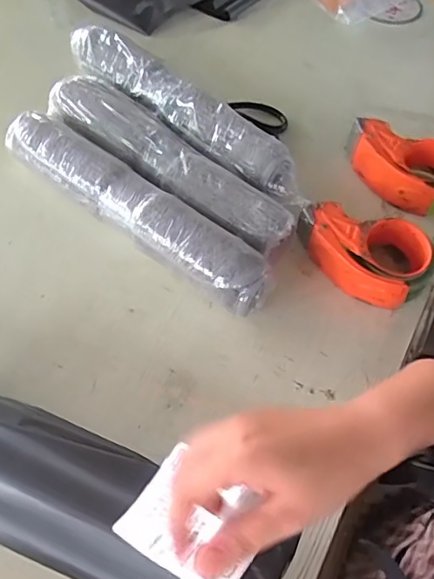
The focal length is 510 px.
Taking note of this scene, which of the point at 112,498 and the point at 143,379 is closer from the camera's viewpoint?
the point at 112,498

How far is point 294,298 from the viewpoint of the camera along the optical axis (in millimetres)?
604

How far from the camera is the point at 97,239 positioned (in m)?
0.64

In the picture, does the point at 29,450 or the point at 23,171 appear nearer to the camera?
the point at 29,450

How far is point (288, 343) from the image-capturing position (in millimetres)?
567

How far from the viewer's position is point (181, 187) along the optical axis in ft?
2.02

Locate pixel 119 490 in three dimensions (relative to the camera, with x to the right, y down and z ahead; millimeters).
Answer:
(-78, 162, 419)

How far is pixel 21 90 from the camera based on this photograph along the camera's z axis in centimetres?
76.6

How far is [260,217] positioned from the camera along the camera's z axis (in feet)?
1.92

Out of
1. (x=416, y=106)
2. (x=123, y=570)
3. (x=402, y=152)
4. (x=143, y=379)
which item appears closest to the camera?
(x=123, y=570)

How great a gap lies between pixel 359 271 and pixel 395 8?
726mm

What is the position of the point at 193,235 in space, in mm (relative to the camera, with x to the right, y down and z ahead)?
(-25, -60, 561)

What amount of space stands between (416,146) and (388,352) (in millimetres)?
293

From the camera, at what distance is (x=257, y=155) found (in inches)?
25.36

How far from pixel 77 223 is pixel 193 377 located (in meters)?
0.26

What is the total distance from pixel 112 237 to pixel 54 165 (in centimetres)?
11.7

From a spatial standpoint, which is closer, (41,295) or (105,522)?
(105,522)

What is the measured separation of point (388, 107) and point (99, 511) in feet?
2.43

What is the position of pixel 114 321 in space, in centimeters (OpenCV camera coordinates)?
(-11.6, 3.6, 58.1)

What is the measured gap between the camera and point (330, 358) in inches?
22.09

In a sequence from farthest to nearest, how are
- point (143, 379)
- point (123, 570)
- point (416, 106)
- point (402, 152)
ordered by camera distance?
point (416, 106)
point (402, 152)
point (143, 379)
point (123, 570)

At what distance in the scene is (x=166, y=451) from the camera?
50.7 centimetres

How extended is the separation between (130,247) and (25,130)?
0.687 ft
